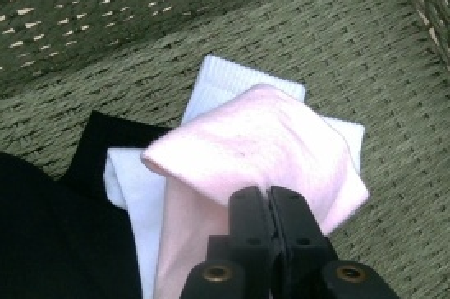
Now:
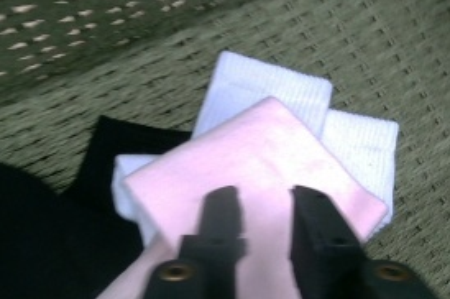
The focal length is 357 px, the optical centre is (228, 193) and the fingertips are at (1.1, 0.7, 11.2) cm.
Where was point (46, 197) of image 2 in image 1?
[43, 185]
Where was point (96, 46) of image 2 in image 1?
[89, 46]
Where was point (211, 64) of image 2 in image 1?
[196, 67]
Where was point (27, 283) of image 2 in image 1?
[23, 263]
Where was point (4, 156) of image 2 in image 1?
[1, 146]
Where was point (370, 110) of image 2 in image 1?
[339, 113]
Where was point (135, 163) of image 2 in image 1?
[124, 156]
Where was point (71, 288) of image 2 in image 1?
[65, 268]
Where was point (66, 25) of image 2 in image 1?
[63, 26]
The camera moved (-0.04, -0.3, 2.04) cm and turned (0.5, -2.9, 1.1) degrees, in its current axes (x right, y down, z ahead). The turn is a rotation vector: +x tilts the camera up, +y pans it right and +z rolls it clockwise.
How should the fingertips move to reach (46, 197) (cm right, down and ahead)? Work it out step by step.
Same point in image 1: (43, 185)
Lens distortion: small
Corrected for the turn = (43, 185) rotated by (-0.5, 2.9, -1.1) degrees = (65, 192)
Parallax in x = 65 - 46 = 19 px
Pixels from centre = 65 - 228 = -163 px
Depth = (focal length × move right - pixels from centre × move ahead) / parallax = (357 × (-0.04) - (-163) × 2.04) / 19 = (-14.28 - (-332.52)) / 19 = 318.24 / 19 = 16.7 cm
Right of the camera = (x - centre x) × depth / focal length = (46 - 228) × 16.7 / 357 = -8.5 cm
Down from the camera = (y - centre y) × depth / focal length = (197 - 193) × 16.7 / 357 = 0.2 cm
From the fingertips = (right, down, depth) - fingertips = (-8.5, 0.2, 16.7) - (1.1, 0.7, 11.2) = (-9.6, -0.5, 5.5) cm
Would closing now pinch that exact spot? no
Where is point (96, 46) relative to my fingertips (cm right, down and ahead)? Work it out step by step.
Same point in image 1: (89, 46)
Lens distortion: small
Corrected for the turn = (89, 46) rotated by (-0.5, 2.9, -1.1) degrees = (107, 55)
Parallax in x = 107 - 96 = 11 px
Pixels from centre = 107 - 228 = -121 px
Depth = (focal length × move right - pixels from centre × move ahead) / parallax = (357 × (-0.04) - (-121) × 2.04) / 11 = (-14.28 - (-246.84)) / 11 = 232.56 / 11 = 21.1 cm
Right of the camera = (x - centre x) × depth / focal length = (96 - 228) × 21.1 / 357 = -7.8 cm
Down from the camera = (y - centre y) × depth / focal length = (46 - 193) × 21.1 / 357 = -8.7 cm
From the fingertips = (right, down, depth) - fingertips = (-7.8, -8.7, 21.1) - (1.1, 0.7, 11.2) = (-8.9, -9.4, 9.9) cm
Would closing now pinch that exact spot? no
